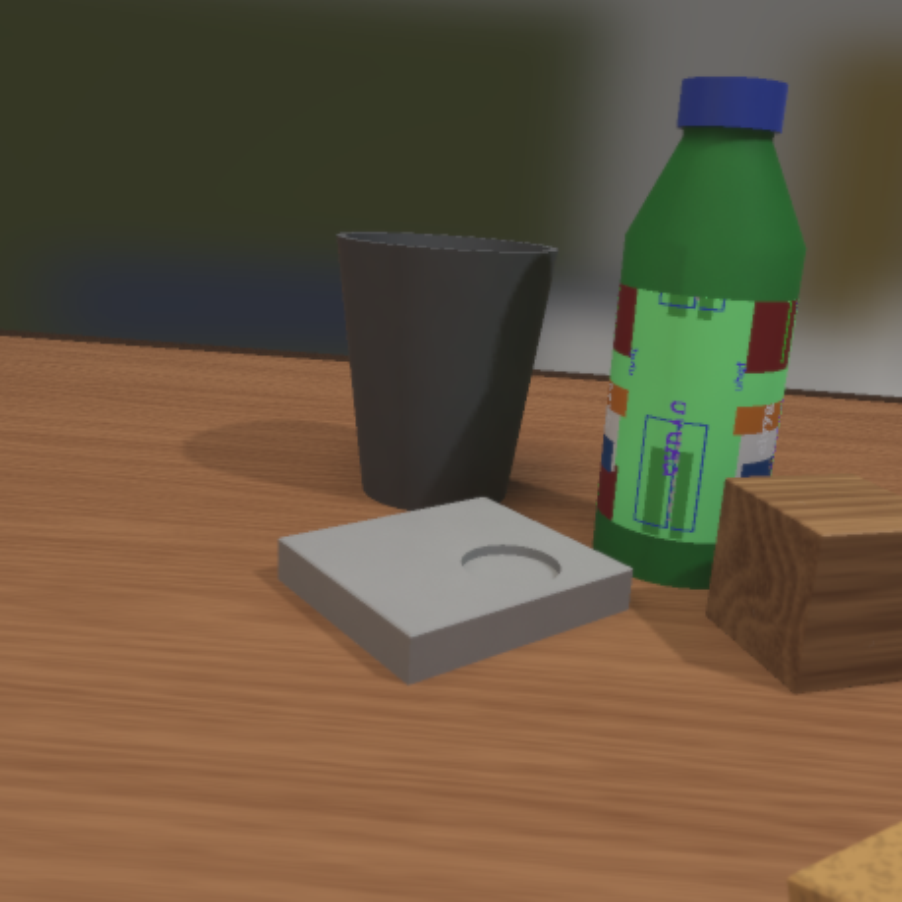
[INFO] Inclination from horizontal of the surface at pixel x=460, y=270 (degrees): 83 deg
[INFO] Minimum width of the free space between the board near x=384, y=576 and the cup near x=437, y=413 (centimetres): 1.7 cm
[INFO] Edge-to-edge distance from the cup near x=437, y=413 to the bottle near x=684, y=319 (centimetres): 3.1 cm
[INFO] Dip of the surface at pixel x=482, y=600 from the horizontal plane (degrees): 1 deg
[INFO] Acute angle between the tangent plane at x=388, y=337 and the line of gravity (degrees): 7 deg
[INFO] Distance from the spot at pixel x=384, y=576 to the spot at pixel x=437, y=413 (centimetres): 8.3 cm
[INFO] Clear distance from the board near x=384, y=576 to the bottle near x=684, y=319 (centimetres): 1.7 cm
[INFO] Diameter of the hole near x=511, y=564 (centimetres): 2.8 cm
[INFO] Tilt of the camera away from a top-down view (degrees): 73 deg
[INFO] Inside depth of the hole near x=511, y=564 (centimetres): 0.3 cm
